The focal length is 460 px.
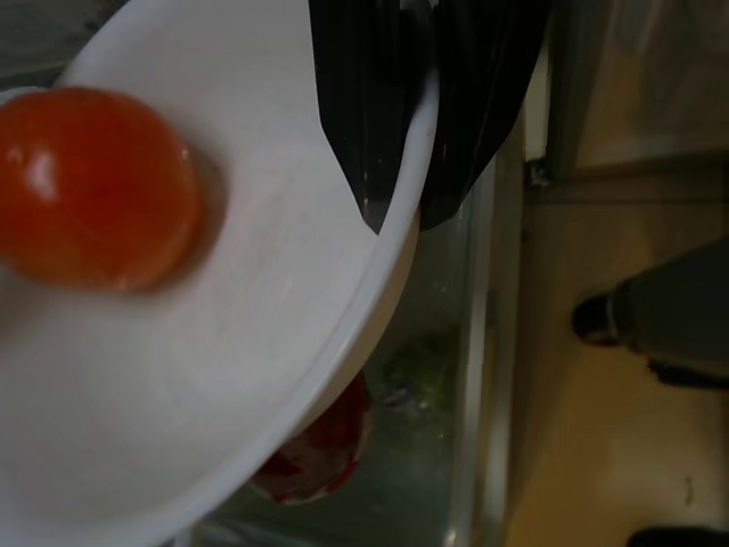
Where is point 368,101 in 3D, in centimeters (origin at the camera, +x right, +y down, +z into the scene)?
(0.1, -2.4, 6.8)

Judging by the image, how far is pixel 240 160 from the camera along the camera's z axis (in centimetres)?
15.0

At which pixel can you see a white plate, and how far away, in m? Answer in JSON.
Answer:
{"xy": [229, 343], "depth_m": 0.137}

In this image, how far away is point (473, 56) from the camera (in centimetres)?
6.6

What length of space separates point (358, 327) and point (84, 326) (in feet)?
0.40

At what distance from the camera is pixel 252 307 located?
0.14m

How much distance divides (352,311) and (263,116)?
9.8cm

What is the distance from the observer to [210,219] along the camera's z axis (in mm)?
151

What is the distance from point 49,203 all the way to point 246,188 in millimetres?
54

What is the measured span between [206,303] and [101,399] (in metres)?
0.04

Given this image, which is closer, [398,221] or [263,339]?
[398,221]

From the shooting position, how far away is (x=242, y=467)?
0.07 metres

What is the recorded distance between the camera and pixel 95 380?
0.463ft

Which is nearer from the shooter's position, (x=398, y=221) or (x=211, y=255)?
(x=398, y=221)

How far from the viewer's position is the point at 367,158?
0.07m

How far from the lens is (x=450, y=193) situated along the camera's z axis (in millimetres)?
79

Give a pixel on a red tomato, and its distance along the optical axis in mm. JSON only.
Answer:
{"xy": [96, 189], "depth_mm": 115}

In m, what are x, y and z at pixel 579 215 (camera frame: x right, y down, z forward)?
(0.403, -0.098, 0.870)
